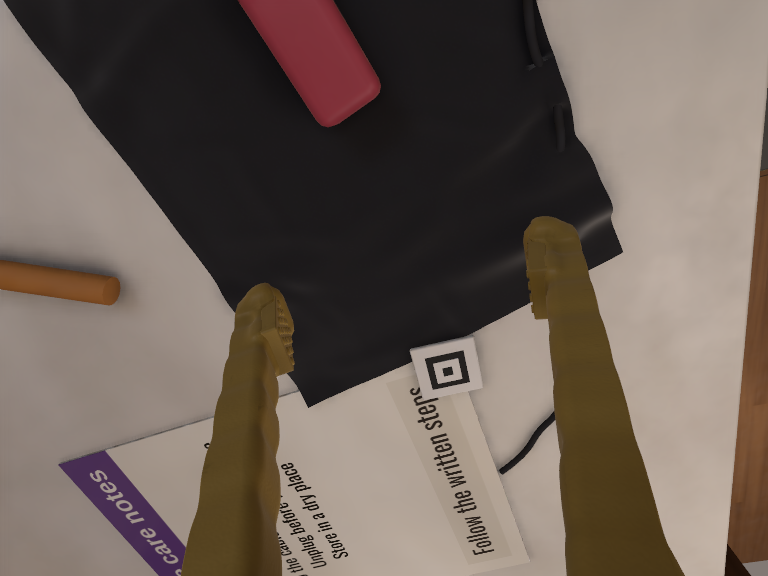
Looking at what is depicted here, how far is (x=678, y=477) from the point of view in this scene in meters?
0.504

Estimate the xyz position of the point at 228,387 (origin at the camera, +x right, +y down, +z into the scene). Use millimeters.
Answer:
(-43, 27, 117)

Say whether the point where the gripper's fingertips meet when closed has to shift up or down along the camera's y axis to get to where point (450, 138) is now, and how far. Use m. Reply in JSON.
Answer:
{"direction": "up", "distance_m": 0.121}

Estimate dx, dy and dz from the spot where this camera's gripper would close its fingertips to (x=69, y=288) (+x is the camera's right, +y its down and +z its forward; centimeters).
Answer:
(-29.9, 0.4, 21.9)

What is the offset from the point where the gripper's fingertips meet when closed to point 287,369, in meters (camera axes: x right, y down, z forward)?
(-0.041, 0.032, -0.027)

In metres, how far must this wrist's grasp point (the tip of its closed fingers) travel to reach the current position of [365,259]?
0.231

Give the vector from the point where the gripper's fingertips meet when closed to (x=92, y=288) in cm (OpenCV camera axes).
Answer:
(-27.8, 0.4, 22.0)

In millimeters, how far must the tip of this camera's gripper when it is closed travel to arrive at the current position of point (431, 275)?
234

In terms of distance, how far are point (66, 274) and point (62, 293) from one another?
0.71 inches

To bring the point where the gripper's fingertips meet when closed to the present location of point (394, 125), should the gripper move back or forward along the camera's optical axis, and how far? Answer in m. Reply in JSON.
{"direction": "forward", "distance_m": 0.179}

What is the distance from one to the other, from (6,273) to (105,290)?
0.088 metres

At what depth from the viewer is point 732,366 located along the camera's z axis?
44.0 cm

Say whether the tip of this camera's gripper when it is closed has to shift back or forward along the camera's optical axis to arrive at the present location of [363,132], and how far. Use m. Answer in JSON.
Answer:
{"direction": "forward", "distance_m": 0.182}

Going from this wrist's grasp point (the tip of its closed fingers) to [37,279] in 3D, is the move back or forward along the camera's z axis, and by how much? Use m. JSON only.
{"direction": "forward", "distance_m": 0.218}

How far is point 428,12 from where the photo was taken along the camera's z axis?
320mm

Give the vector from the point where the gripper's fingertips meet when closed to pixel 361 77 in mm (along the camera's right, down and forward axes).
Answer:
(-23, -144, 125)

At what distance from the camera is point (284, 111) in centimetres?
35.0

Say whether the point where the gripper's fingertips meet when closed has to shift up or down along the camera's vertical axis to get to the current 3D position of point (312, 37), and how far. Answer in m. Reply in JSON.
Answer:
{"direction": "up", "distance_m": 0.167}

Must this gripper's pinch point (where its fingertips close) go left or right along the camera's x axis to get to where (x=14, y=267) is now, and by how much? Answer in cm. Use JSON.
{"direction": "left", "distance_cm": 35.1}
